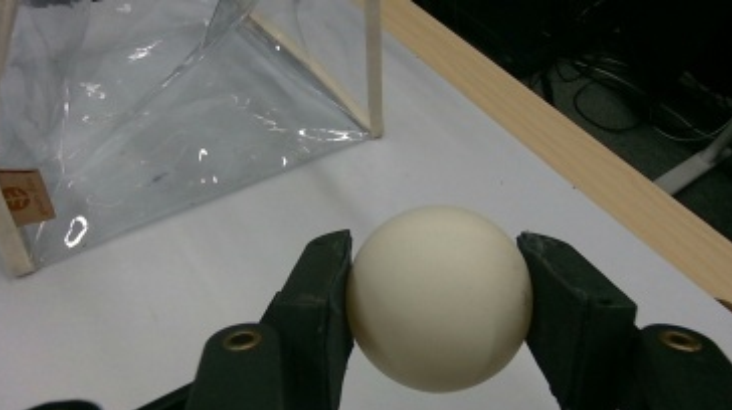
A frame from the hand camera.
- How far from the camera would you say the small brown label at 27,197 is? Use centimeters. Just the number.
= 22.8
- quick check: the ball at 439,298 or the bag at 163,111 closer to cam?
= ball
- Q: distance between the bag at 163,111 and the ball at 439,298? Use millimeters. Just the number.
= 338
